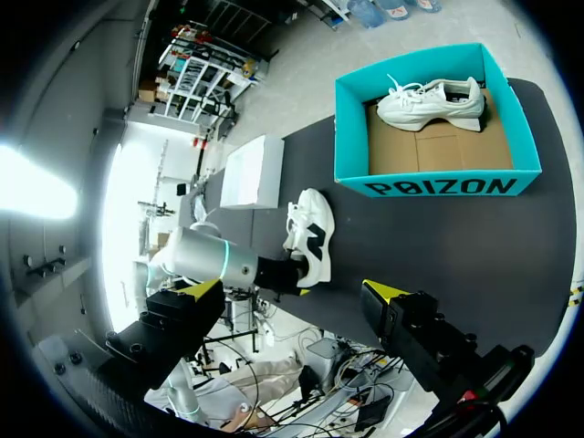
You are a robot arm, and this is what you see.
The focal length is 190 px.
So which is further, the shoe seen at (315, 233) or the point at (127, 217)? The point at (127, 217)
Depth of the shoebox seen at (438, 187) from the viewer? Roughly is fine. 1 foot
Could you estimate how far the point at (166, 105) is from the camera? Roughly is fine. 12 feet
What depth does the camera see the point at (298, 66) at? Roughly is fine. 7 feet
Camera distance of the point at (186, 219)? Roughly is fine. 7 feet
What's the depth to the point at (310, 69)? Roughly is fine. 6 feet
